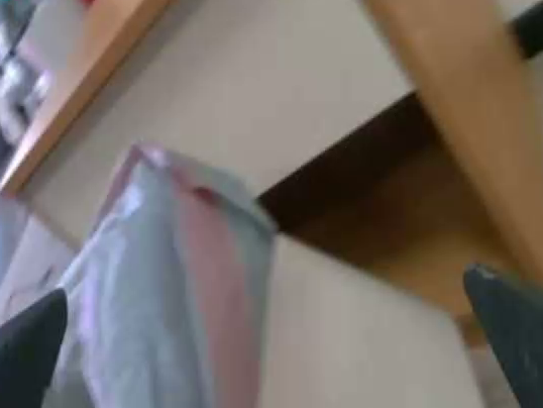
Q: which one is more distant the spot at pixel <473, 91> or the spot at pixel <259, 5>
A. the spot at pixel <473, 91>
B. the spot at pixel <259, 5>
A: A.
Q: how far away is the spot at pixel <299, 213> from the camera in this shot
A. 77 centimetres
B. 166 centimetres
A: A.
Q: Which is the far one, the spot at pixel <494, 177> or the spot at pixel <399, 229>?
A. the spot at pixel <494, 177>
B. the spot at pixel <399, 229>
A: B.
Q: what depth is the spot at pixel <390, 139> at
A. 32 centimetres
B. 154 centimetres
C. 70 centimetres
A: C.
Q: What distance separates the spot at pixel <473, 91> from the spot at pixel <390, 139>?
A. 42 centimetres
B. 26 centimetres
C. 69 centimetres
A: B.
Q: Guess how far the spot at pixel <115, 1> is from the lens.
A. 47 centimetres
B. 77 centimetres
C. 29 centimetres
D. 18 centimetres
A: A.
